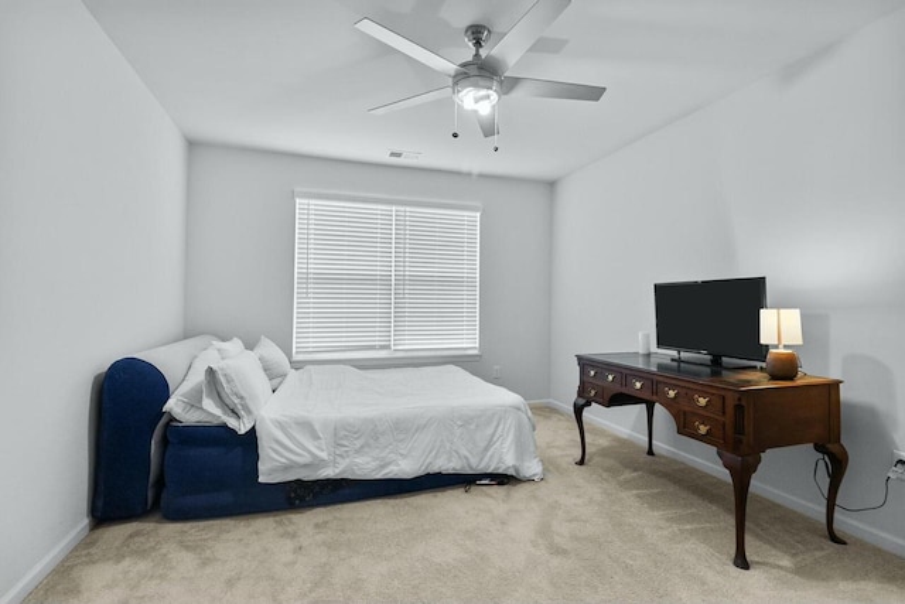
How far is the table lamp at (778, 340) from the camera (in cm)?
228.1
